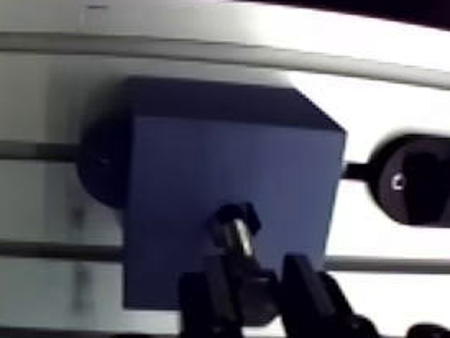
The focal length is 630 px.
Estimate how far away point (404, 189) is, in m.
0.28
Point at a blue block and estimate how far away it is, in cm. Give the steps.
Location: (238, 143)
Edge pixels: (128, 194), (334, 194)
Apparent size = 334 - 128 = 206 px
True size ≈ 7.3 cm
Depth = focal length * true size / apparent size = 630 * 7.3 / 206 = 22.3 cm
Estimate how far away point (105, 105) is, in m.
0.28
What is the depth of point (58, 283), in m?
0.31
